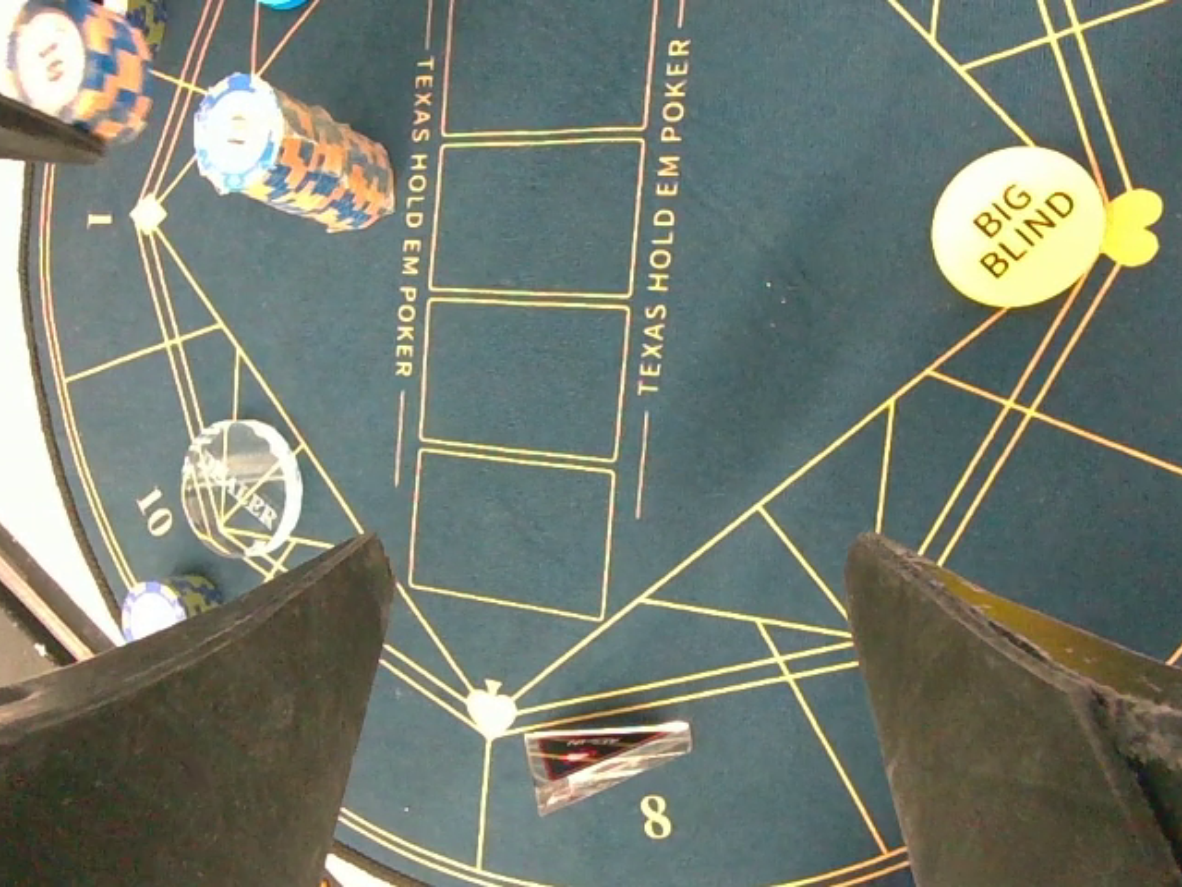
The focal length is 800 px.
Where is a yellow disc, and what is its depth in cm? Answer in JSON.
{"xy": [1022, 211], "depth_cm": 25.4}
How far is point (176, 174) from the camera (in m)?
0.377
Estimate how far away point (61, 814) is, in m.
0.063
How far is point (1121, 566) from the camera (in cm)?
25.4
